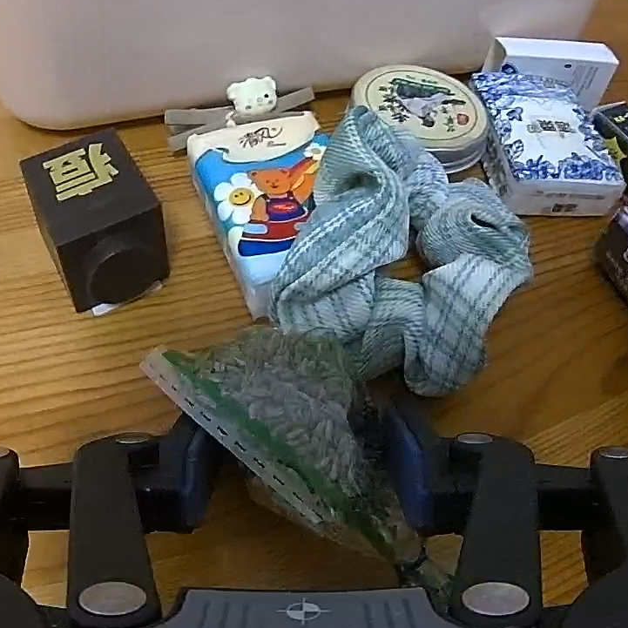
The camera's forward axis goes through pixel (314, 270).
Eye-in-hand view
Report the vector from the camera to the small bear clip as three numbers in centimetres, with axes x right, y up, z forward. (-2.0, 5.8, 22.9)
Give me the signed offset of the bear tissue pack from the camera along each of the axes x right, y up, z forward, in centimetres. (-1.4, 1.8, 19.3)
